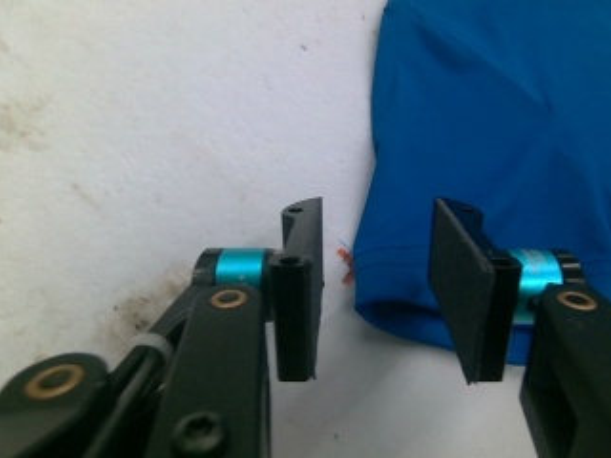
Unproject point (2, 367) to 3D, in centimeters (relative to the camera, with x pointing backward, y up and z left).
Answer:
(-10.0, -3.1, 6.8)

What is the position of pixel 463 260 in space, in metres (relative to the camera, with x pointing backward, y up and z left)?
(-0.085, -0.007, -0.033)

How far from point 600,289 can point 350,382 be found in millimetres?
97

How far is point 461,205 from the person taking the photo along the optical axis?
3.93 inches

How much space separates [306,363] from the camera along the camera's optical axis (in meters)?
0.08

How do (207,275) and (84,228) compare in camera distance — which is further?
(84,228)

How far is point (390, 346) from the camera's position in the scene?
0.386 ft

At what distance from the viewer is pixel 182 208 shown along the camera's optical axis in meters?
0.12

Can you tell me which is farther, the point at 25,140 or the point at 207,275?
the point at 25,140

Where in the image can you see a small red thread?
[346, 277]

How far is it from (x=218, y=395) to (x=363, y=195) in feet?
0.33

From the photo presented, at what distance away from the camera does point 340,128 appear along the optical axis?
15.1cm

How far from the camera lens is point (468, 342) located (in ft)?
0.27

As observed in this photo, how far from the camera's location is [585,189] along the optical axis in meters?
0.16

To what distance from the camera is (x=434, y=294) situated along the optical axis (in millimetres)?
108

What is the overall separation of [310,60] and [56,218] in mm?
105

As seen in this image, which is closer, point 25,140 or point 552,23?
point 25,140

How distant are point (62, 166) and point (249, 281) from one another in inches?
3.06
